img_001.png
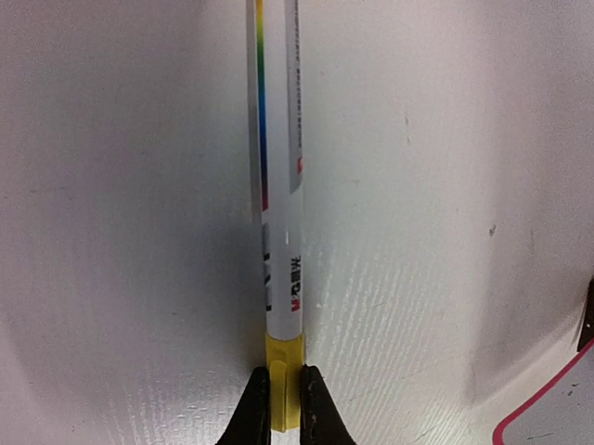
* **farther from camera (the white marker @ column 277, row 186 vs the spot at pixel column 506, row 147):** The spot at pixel column 506, row 147.
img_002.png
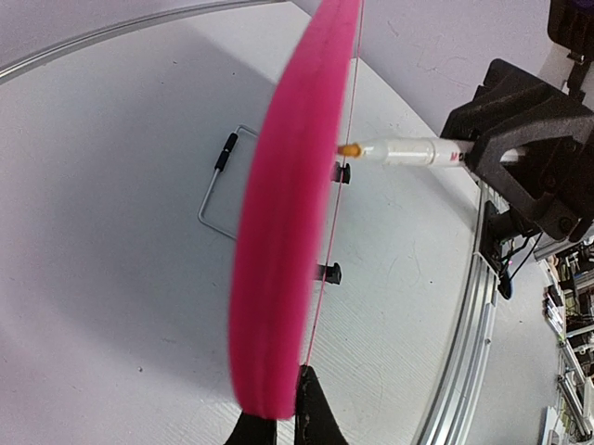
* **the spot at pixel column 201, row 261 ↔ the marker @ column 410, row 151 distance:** 257 millimeters.
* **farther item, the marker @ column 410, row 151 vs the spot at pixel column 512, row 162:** The spot at pixel column 512, row 162.
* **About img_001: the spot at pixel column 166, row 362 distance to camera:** 88 millimeters.
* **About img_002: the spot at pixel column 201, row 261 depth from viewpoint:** 306 millimeters.
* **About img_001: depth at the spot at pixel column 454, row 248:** 109 millimeters.
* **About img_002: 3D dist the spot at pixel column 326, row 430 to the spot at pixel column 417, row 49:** 798 millimeters.
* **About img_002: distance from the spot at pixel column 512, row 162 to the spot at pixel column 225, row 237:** 273 millimeters.
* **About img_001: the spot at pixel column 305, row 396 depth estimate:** 78 millimeters.
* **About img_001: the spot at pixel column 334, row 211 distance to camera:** 92 millimeters.
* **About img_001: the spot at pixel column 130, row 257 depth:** 79 millimeters.
